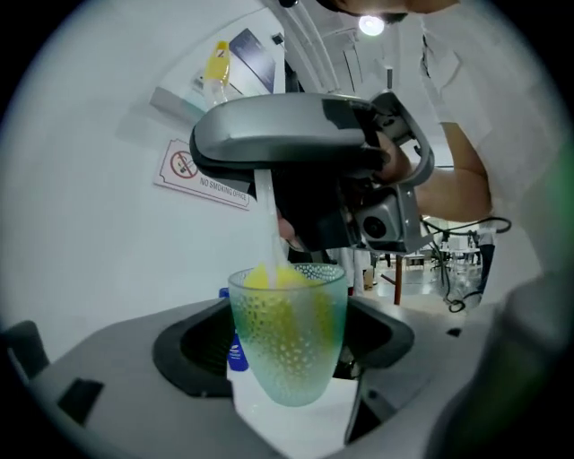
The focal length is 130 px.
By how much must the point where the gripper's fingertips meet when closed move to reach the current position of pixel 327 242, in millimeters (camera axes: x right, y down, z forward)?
(29, -41, 13)

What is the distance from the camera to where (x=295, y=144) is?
0.063 m

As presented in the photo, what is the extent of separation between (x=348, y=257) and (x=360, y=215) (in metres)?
0.947

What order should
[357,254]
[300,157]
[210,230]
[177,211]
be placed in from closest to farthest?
[300,157], [177,211], [210,230], [357,254]

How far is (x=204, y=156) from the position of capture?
0.200 feet

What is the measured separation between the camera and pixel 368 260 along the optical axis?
3.374ft

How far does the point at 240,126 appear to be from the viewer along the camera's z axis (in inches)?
2.14

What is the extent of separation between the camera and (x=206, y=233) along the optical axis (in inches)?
10.76

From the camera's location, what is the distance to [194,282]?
0.232 metres

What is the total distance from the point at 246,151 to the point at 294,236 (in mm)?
77

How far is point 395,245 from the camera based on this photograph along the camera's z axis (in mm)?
103

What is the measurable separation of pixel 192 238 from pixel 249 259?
17.4 centimetres

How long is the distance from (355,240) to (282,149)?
107 millimetres

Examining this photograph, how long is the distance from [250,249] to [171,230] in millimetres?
217

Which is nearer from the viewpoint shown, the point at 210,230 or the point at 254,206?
the point at 210,230

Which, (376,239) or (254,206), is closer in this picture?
(376,239)

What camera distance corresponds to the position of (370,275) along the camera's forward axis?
242.0 centimetres

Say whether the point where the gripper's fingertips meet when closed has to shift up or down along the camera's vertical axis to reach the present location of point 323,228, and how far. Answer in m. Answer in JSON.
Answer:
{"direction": "up", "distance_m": 0.055}

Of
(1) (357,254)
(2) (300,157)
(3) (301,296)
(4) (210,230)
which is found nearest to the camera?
(3) (301,296)

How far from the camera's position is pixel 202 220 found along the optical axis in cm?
26.6

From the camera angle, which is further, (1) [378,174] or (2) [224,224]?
(2) [224,224]

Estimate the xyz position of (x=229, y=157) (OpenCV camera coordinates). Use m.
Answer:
(-0.031, -0.038, 0.063)

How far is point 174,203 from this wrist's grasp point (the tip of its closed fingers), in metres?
0.270

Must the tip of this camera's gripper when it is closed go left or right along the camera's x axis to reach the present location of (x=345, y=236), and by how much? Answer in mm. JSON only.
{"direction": "right", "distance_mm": 46}

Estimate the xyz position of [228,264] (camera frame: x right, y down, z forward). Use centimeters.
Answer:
(-14.9, 8.5, 31.4)

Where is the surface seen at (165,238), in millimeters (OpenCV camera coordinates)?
(-222, 17, 194)

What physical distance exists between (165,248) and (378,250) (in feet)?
1.047
